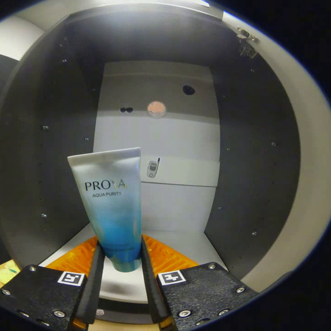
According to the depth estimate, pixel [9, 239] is 89 millimetres from the camera.
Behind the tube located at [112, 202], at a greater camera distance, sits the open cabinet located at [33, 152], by 67 millimetres.
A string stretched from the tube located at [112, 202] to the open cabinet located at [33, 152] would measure 175 millimetres.
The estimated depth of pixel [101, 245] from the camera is 105 millimetres.
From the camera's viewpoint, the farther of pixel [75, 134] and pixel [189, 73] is pixel [189, 73].
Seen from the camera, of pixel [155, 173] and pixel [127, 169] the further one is pixel [155, 173].
